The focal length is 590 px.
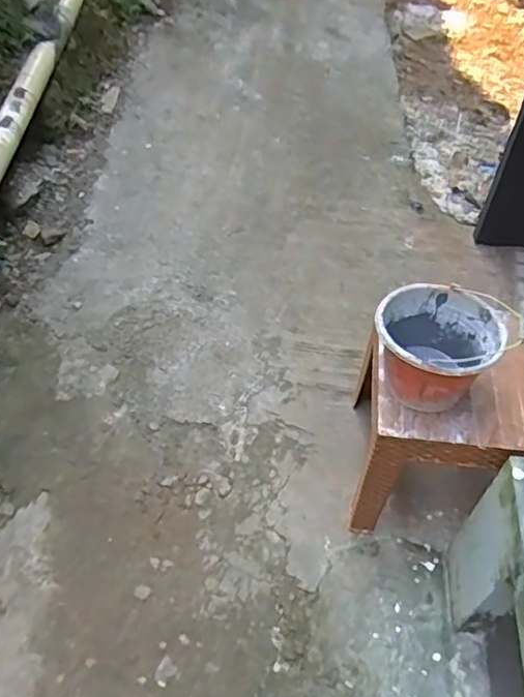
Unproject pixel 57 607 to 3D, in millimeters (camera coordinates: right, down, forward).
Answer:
(-528, 670, 1531)

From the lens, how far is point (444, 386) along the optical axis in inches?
52.10

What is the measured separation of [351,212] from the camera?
2639mm

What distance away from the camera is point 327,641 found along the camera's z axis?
1.467 meters

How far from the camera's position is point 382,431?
1.350m

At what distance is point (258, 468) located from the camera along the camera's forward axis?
180.1 cm

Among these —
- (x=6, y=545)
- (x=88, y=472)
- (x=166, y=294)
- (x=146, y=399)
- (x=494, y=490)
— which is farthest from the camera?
(x=166, y=294)

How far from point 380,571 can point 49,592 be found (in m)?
0.876

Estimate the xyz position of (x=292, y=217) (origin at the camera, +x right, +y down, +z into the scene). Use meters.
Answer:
(0.135, -0.579, 2.626)

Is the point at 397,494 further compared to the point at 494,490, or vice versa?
the point at 397,494

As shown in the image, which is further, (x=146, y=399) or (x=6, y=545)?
(x=146, y=399)

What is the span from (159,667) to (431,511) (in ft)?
2.816

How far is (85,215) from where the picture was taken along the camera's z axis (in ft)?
8.583

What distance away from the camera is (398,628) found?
1.468 metres

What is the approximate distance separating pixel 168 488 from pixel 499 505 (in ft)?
3.138

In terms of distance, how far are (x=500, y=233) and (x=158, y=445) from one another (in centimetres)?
160.2

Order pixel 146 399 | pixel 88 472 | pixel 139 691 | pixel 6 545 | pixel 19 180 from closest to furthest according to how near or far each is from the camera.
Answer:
pixel 139 691 → pixel 6 545 → pixel 88 472 → pixel 146 399 → pixel 19 180

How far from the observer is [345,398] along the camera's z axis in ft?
6.448

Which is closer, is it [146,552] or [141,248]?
[146,552]

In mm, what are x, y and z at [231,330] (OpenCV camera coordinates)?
(-112, -67, 2181)

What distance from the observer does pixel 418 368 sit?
1.253 m

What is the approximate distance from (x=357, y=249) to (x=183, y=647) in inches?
65.21

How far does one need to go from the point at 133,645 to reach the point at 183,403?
744 millimetres
